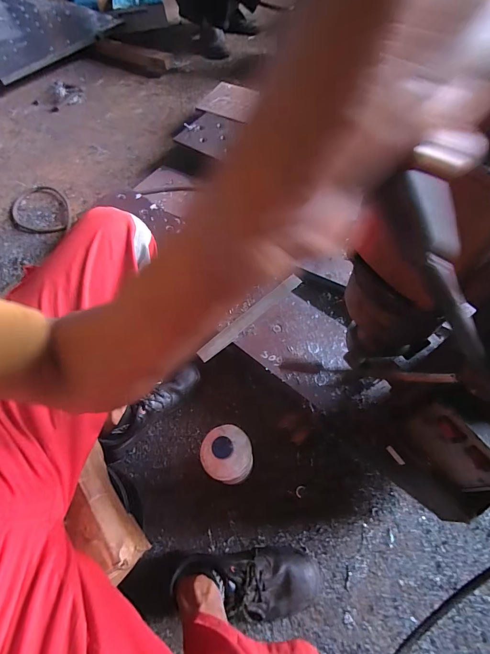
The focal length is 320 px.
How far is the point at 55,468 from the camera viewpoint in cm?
46.1

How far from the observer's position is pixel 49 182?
1.218 m

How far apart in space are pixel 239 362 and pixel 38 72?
1.858m

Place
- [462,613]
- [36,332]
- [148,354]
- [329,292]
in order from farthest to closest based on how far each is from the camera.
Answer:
[329,292]
[462,613]
[36,332]
[148,354]

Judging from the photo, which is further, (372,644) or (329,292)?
(329,292)

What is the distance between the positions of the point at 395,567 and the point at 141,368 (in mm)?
730

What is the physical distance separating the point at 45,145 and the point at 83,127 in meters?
0.188

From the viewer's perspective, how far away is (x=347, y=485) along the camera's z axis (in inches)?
28.05

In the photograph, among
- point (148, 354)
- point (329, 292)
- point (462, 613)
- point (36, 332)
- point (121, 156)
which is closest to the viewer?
point (148, 354)

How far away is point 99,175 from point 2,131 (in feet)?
2.006

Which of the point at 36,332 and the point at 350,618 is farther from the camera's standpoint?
the point at 350,618

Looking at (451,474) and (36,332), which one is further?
(451,474)

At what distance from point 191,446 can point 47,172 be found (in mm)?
1174

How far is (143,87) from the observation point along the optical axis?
1.514 meters

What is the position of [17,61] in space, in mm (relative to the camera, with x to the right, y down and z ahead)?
(-1104, -1287, 1570)

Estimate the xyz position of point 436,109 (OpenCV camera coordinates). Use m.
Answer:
(0.067, -0.077, 0.114)

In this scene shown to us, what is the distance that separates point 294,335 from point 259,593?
49.7 centimetres

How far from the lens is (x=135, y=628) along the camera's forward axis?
345mm

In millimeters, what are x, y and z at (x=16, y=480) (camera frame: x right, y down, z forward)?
(-293, 197, 414)

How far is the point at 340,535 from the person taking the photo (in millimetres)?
676

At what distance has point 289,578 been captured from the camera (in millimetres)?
598

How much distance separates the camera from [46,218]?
1.138m

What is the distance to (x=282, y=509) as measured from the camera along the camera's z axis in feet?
2.312
